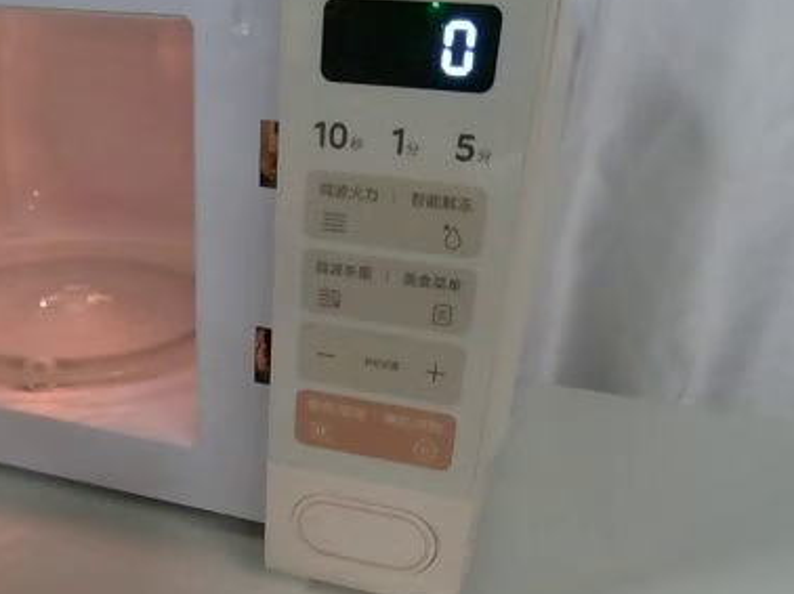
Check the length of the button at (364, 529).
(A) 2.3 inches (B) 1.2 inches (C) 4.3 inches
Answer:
A
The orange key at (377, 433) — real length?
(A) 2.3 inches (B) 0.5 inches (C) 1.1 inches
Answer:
A
